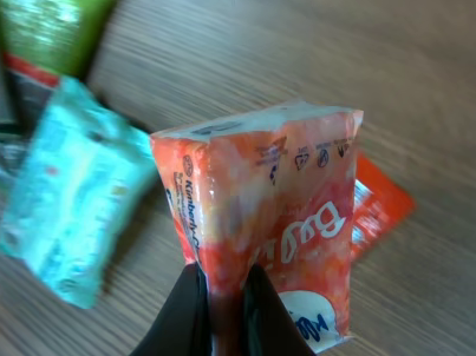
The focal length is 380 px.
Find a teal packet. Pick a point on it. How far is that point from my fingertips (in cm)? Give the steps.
Where the fingertips would meet: pixel (225, 283), depth: about 9.5 cm
Teal packet: pixel (86, 175), depth: about 20.9 cm
Ahead = object depth - fingertip depth = 20.9 - 9.5 = 11.4 cm
Right of the fingertips: about -7.6 cm
Down from the fingertips: about -1.7 cm
Straight-line distance = sqrt(ahead^2 + right^2 + down^2) = sqrt(11.4^2 + (-7.6)^2 + (-1.7)^2) = 13.8 cm
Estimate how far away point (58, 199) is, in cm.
21.7
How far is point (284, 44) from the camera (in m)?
0.19
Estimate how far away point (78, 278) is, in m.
0.22
